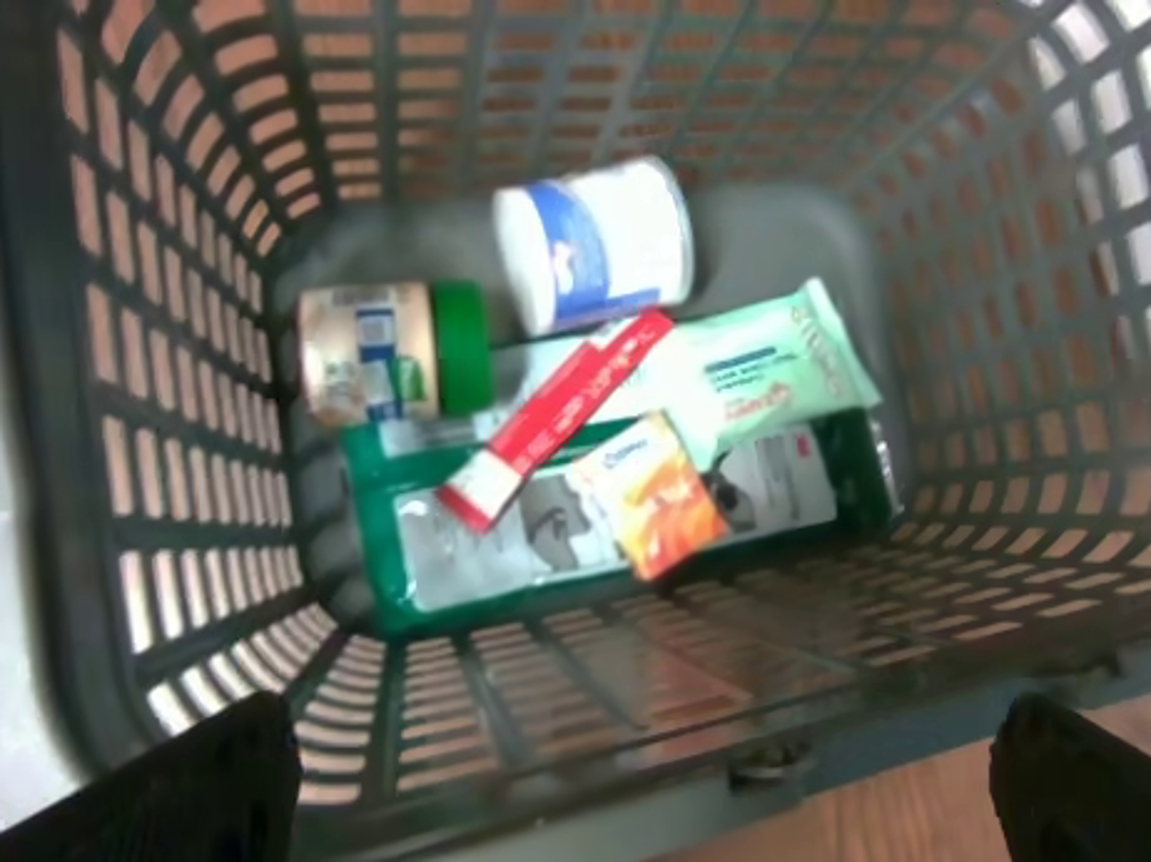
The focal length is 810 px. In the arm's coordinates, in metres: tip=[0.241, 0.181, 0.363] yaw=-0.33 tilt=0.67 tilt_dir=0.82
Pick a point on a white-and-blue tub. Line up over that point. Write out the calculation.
White-and-blue tub: pixel (596, 245)
Where the gripper would land: (437, 609)
Offset right in the picture: about 0.062 m
Offset up in the picture: about 0.176 m
Picture right, in the arm's axes = (cos(yaw), sin(yaw)) = (cos(-0.33), sin(-0.33)) = (0.946, -0.324)
Picture up, in the arm's axes = (-sin(yaw), cos(yaw)) = (0.324, 0.946)
Move = offset right * picture right + offset up * picture up = 0.062 * (0.946, -0.324) + 0.176 * (0.324, 0.946) = (0.116, 0.146) m
New position = tip + move = (0.241, 0.181) + (0.116, 0.146) = (0.357, 0.327) m
Distance to move = sqrt(0.116^2 + 0.146^2) = 0.186 m
Lined up already (within 0.02 m)? 0.186 >= 0.02, so no
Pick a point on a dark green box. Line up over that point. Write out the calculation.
Dark green box: pixel (464, 561)
Where the gripper would land: (437, 609)
Offset right in the picture: about 0.012 m
Offset up in the picture: about 0.023 m
Picture right, in the arm's axes = (cos(yaw), sin(yaw)) = (cos(-0.33), sin(-0.33)) = (0.946, -0.324)
Picture up, in the arm's axes = (-sin(yaw), cos(yaw)) = (0.324, 0.946)
Move = offset right * picture right + offset up * picture up = 0.012 * (0.946, -0.324) + 0.023 * (0.324, 0.946) = (0.019, 0.018) m
New position = tip + move = (0.241, 0.181) + (0.019, 0.018) = (0.260, 0.199) m
Distance to move = sqrt(0.019^2 + 0.018^2) = 0.026 m
Lined up already (within 0.02 m)? 0.026 >= 0.02, so no
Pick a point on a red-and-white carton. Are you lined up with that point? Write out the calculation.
Red-and-white carton: pixel (559, 417)
Where the gripper would land: (437, 609)
Offset right in the picture: about 0.058 m
Offset up in the picture: about 0.100 m
Picture right, in the arm's axes = (cos(yaw), sin(yaw)) = (cos(-0.33), sin(-0.33)) = (0.946, -0.324)
Picture up, in the arm's axes = (-sin(yaw), cos(yaw)) = (0.324, 0.946)
Move = offset right * picture right + offset up * picture up = 0.058 * (0.946, -0.324) + 0.100 * (0.324, 0.946) = (0.087, 0.076) m
New position = tip + move = (0.241, 0.181) + (0.087, 0.076) = (0.328, 0.257) m
Distance to move = sqrt(0.087^2 + 0.076^2) = 0.116 m
Lined up (within 0.02 m)? 0.116 >= 0.02, so no
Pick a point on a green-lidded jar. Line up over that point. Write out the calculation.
Green-lidded jar: pixel (392, 350)
Where the gripper would land: (437, 609)
Offset right in the picture: about -0.029 m
Offset up in the picture: about 0.117 m
Picture right, in the arm's axes = (cos(yaw), sin(yaw)) = (cos(-0.33), sin(-0.33)) = (0.946, -0.324)
Picture up, in the arm's axes = (-sin(yaw), cos(yaw)) = (0.324, 0.946)
Move = offset right * picture right + offset up * picture up = -0.029 * (0.946, -0.324) + 0.117 * (0.324, 0.946) = (0.010, 0.120) m
New position = tip + move = (0.241, 0.181) + (0.010, 0.120) = (0.251, 0.301) m
Distance to move = sqrt(0.010^2 + 0.120^2) = 0.120 m
Lined up already (within 0.02 m)? 0.120 >= 0.02, so no
